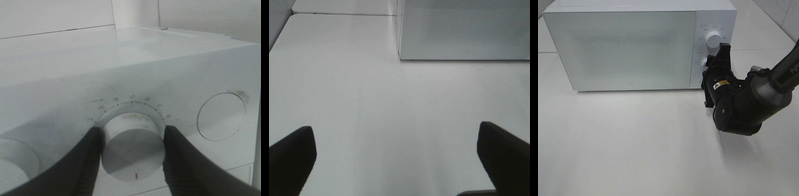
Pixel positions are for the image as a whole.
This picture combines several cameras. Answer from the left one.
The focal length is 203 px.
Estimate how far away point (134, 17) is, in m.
0.542
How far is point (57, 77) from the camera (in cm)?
10.8
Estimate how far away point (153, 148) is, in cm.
11.2
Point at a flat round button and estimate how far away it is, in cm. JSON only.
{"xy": [220, 116], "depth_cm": 13.6}
